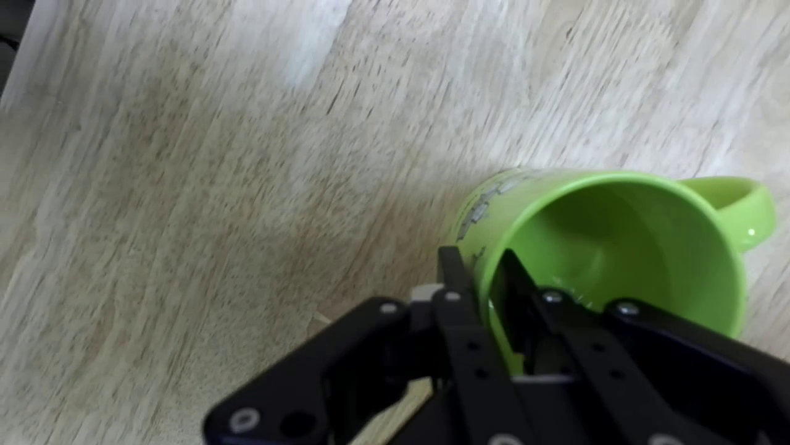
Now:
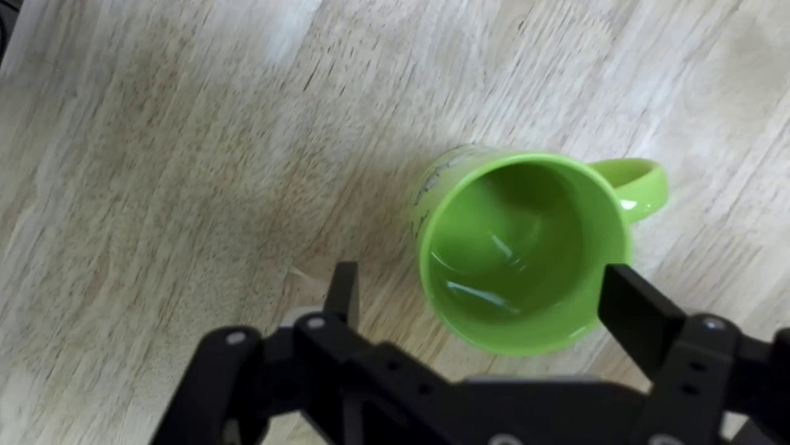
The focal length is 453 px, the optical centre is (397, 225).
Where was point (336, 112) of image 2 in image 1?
[363, 137]
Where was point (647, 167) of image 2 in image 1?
[747, 185]
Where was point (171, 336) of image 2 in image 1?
[181, 394]
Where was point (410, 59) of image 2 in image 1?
[445, 75]
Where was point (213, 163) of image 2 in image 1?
[228, 198]
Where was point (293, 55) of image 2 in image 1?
[315, 77]
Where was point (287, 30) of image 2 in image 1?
[308, 49]
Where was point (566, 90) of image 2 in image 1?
[623, 103]
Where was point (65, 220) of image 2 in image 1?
[67, 266]
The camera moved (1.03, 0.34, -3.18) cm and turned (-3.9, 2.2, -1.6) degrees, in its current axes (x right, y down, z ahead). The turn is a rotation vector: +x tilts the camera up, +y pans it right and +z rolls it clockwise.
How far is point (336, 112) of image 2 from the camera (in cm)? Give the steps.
In image 1: (363, 137)
Lens distortion: small
Without the rotation = (363, 137) rotated by (3.9, -2.2, 1.6) degrees = (348, 103)
Shift in x = 348 − 336 = 12 px
Pixels from centre = 348 − 397 = -49 px
Depth = (focal length × move right − pixels from centre × move ahead) / shift = (453 × 1.03 − (-49) × (-3.18)) / 12 = (466.59 − 155.82) / 12 = 310.77 / 12 = 25.9 cm
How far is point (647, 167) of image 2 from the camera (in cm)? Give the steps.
In image 1: (747, 185)
Lens distortion: small
Without the rotation = (747, 185) rotated by (3.9, -2.2, 1.6) degrees = (724, 165)
Shift in x = 724 − 647 = 77 px
Pixels from centre = 724 − 397 = 327 px
Depth = (focal length × move right − pixels from centre × move ahead) / shift = (453 × 1.03 − 327 × (-3.18)) / 77 = (466.59 − (-1039.86)) / 77 = 1506.45 / 77 = 19.6 cm
